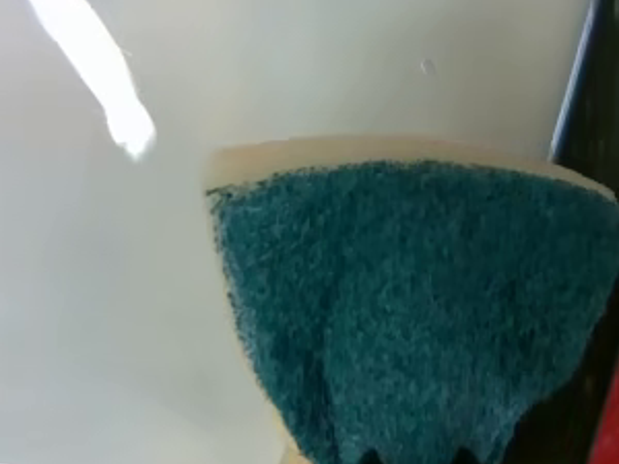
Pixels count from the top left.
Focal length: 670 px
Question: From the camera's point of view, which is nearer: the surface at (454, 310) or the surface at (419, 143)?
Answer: the surface at (454, 310)

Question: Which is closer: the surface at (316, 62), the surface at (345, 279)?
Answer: the surface at (345, 279)

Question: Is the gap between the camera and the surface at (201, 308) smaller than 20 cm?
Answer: yes

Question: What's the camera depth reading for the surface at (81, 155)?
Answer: roughly 14.5 cm

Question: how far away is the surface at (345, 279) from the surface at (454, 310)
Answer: roughly 1.5 cm

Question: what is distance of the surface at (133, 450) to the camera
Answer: roughly 15.5 cm

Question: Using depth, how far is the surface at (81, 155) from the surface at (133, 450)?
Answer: roughly 6.5 cm

